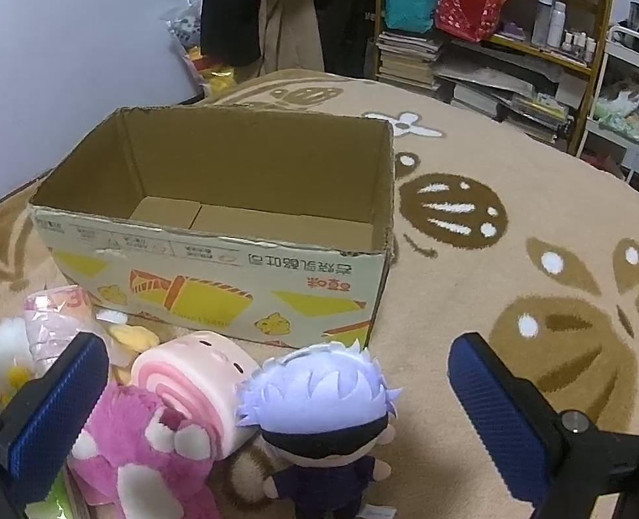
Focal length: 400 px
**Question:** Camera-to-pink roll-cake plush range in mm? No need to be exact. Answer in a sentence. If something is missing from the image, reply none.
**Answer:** The z-distance from the camera to the pink roll-cake plush is 206 millimeters.

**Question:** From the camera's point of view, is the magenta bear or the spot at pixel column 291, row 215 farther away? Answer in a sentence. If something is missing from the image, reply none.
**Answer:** For the spot at pixel column 291, row 215 versus the magenta bear, the deeper object is the spot at pixel column 291, row 215.

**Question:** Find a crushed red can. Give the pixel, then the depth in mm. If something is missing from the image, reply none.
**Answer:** none

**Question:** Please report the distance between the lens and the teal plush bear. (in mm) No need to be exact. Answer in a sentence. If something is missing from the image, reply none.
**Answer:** none

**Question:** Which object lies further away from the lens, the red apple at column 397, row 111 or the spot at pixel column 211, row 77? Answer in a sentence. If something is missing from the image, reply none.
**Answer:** none

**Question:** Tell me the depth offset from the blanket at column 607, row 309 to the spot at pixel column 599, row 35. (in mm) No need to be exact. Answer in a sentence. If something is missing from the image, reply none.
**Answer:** How much farther the spot at pixel column 599, row 35 is than the blanket at column 607, row 309 from the camera: 477 millimeters.

